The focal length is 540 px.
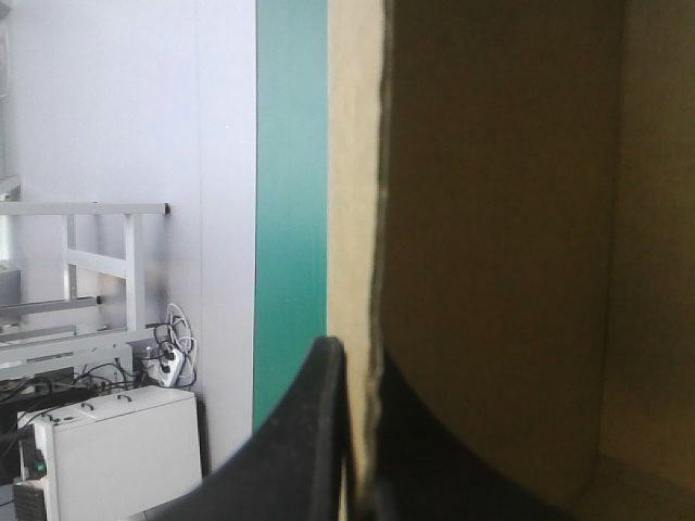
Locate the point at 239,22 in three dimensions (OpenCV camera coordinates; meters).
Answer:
(-0.285, -0.578, 1.475)

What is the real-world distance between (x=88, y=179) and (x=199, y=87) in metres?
0.926

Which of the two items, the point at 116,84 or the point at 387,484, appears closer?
the point at 387,484

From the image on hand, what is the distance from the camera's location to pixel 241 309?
5.026 feet

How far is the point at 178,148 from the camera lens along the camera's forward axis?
173.6cm

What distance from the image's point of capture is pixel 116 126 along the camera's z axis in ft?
6.757

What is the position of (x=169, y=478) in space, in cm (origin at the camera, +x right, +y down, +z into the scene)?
(-56.2, 79.3, 175.4)

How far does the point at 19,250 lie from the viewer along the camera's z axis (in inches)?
105.92

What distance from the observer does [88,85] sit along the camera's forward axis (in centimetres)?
223.7

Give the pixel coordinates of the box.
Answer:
(489, 240)

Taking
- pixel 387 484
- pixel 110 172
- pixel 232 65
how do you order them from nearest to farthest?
1. pixel 387 484
2. pixel 232 65
3. pixel 110 172

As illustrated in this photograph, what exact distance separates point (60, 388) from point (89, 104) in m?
1.139

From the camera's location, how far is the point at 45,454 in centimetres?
153.3

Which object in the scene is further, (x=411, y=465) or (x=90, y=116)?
(x=90, y=116)

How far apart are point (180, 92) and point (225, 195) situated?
406mm

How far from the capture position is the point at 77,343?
1764 mm

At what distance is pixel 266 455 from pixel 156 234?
189.9cm

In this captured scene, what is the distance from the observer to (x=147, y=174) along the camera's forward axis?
189.7 cm
